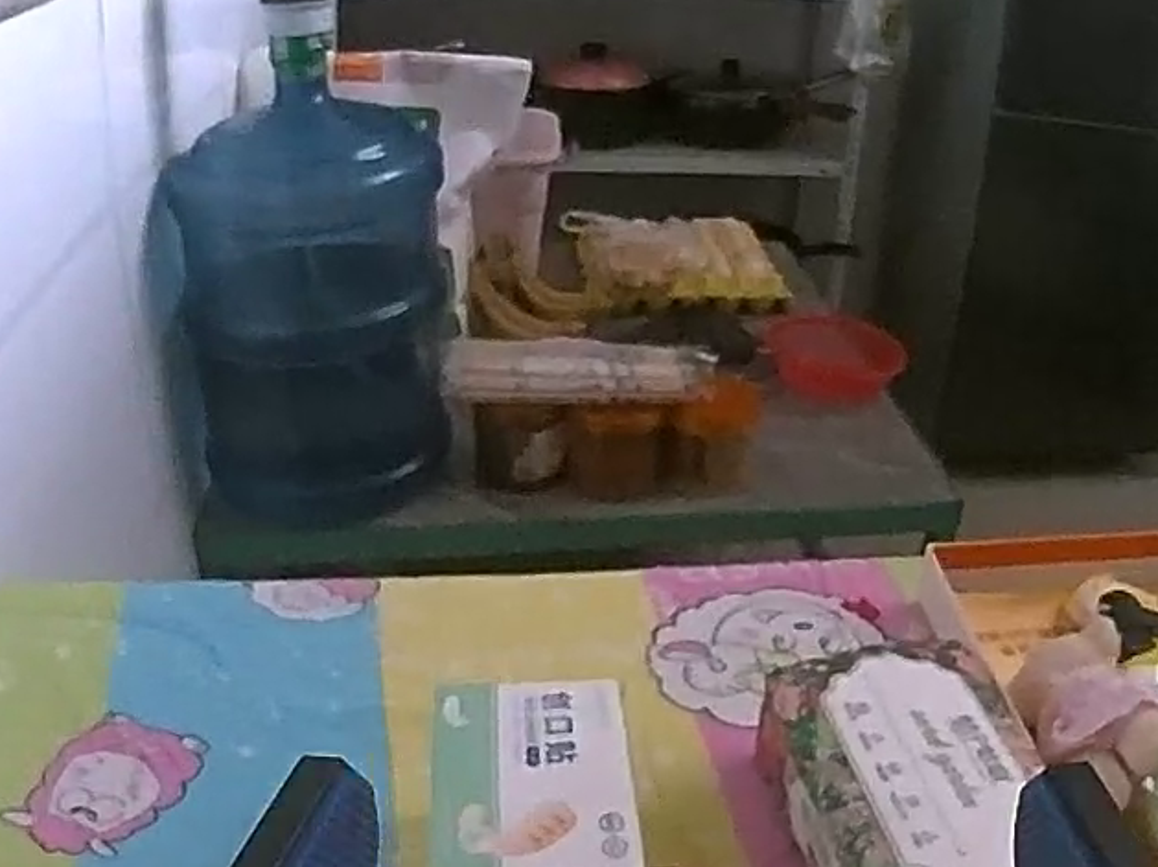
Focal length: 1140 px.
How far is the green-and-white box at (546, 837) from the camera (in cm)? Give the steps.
True size ≈ 6.5 cm
Endpoints: (430, 840), (640, 836)
Apparent size = √((640 − 430)² + (840 − 836)²) = 210 px
Distance from the camera = focal length × true size / apparent size = 1140 × 6.5 / 210 = 35.3 cm
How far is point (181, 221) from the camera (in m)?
0.95
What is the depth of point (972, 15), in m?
1.97
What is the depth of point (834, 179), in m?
2.16
